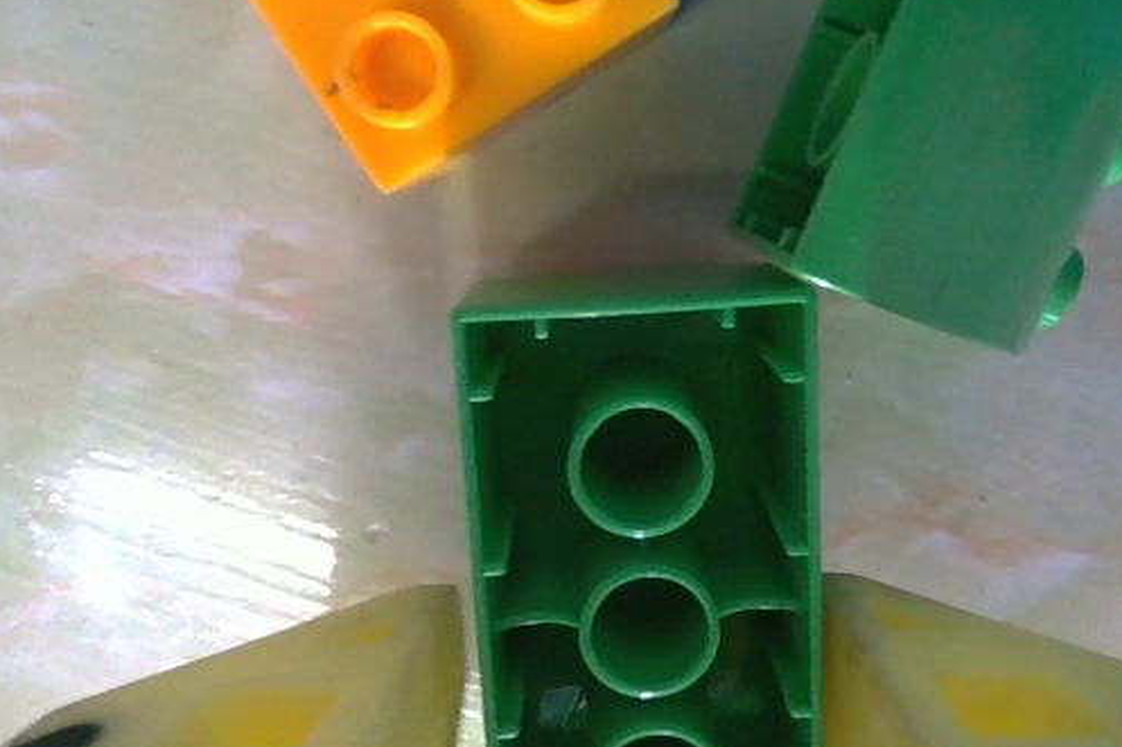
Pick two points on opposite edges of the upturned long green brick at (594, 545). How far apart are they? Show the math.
Real size ≈ 3.0 cm
Endpoints: (473, 549), (819, 540)
Size in the image = √((819 − 473)² + (549 − 540)²) = 346 px
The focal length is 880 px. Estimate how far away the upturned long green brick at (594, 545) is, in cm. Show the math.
Distance from the camera = focal length × real size / size in the image = 880 × 3.0 / 346 = 7.6 cm
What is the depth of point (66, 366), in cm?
9.8
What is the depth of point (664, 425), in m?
0.09
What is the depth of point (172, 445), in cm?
9.9
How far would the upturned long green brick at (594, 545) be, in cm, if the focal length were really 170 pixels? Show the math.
Distance from the camera = focal length × real size / size in the image = 170 × 3.0 / 346 = 1.5 cm
